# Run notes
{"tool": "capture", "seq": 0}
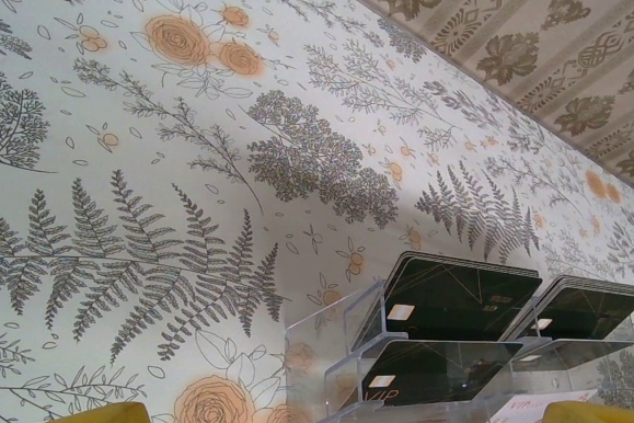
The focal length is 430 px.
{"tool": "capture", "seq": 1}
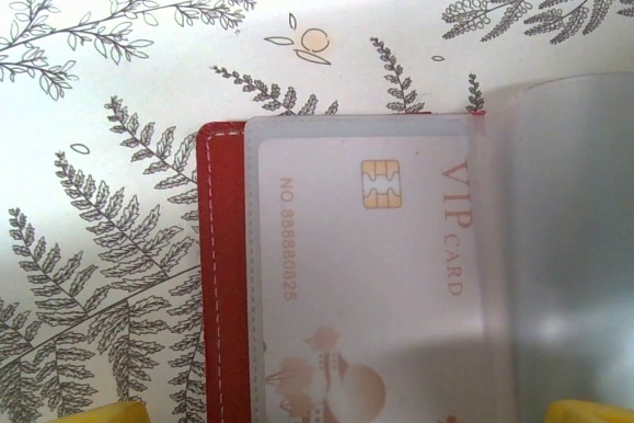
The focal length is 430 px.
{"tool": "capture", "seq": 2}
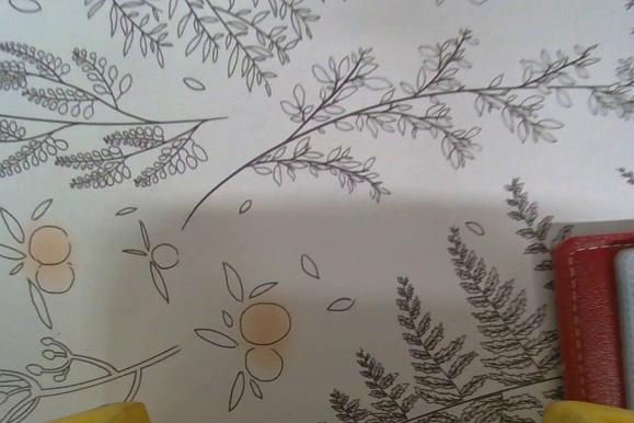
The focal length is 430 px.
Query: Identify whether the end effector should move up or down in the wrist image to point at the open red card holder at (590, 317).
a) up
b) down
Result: a
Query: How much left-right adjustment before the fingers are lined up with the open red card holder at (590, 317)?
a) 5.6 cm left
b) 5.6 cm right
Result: b
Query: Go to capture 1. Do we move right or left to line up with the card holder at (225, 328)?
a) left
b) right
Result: a
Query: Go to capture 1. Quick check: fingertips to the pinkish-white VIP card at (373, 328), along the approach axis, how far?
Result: 0.8 cm
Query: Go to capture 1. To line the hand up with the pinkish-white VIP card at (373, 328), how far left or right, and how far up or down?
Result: 0.2 cm right; 1.9 cm up
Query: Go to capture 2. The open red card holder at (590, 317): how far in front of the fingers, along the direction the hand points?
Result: 1.8 cm
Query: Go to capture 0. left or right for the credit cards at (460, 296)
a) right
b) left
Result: a
